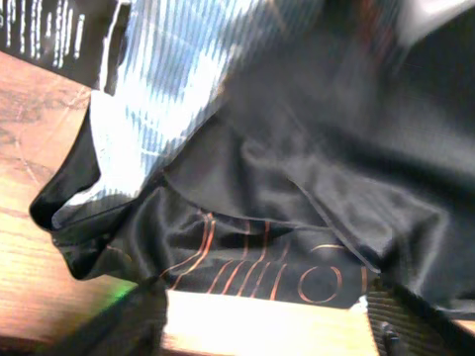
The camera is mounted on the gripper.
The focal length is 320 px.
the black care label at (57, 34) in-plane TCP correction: 67 millimetres to the left / 69 millimetres up
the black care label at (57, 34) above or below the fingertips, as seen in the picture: above
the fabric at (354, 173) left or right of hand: right
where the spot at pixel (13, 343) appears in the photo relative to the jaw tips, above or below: below
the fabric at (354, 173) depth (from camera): 143 millimetres
